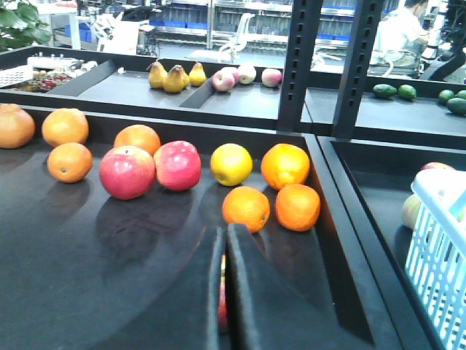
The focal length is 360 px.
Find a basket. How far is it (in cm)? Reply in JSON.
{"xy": [435, 260], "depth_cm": 41.6}
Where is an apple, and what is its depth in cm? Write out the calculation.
Location: (127, 168)
Endpoints: (99, 172), (155, 172)
Size in pixels = 155 - 99 = 56 px
True size ~ 9.4 cm
Distance = focal length * true size / size in pixels = 360 * 9.4 / 56 = 60.4 cm
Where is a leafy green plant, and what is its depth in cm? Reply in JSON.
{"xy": [22, 25], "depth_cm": 220.1}
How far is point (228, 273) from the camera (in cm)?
10.1
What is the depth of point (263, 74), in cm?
152.3
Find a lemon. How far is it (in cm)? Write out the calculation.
Location: (230, 160)
Endpoints: (210, 164), (252, 164)
Size in pixels = 252 - 210 = 42 px
True size ~ 8.1 cm
Distance = focal length * true size / size in pixels = 360 * 8.1 / 42 = 69.4 cm
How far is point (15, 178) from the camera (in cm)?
69.4
